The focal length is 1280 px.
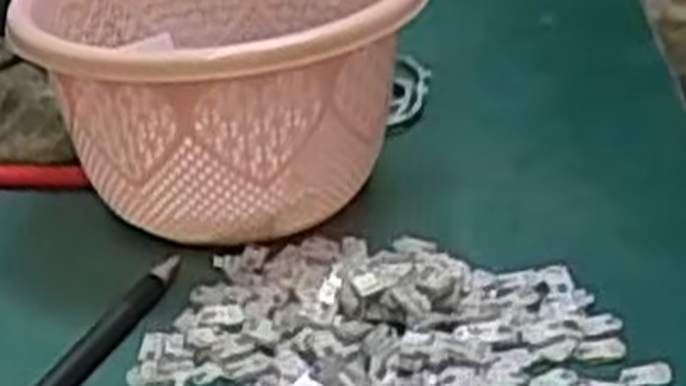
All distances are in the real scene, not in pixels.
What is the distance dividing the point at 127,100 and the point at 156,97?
0.038ft

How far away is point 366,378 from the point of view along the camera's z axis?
0.377m

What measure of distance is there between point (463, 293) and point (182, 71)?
0.384 feet

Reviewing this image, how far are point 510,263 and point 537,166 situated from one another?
0.085 meters

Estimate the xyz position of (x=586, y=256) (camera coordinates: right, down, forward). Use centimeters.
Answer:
(8.3, 2.2, 44.8)

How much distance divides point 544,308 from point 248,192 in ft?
0.352

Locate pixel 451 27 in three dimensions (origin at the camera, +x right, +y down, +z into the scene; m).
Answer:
(0.053, -0.082, 0.654)

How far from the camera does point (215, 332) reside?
1.346 feet

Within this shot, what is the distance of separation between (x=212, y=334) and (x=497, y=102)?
0.682 ft

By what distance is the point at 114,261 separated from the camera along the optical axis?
469 mm

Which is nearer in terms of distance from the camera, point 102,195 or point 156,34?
point 102,195

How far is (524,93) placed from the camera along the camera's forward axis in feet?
1.889

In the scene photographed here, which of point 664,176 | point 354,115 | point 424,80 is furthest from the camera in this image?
point 424,80

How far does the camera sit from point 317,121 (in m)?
0.439

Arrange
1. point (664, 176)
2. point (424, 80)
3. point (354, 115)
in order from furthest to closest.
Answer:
point (424, 80) > point (664, 176) > point (354, 115)

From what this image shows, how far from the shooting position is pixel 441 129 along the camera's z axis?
0.540 m

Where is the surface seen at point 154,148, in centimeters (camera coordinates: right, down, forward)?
(-6.4, -1.5, 43.6)

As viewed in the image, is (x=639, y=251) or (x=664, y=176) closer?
(x=639, y=251)

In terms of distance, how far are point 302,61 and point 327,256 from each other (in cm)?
7.4

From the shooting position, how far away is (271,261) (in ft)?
1.485

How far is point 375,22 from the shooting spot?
422 millimetres

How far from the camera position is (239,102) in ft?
1.374
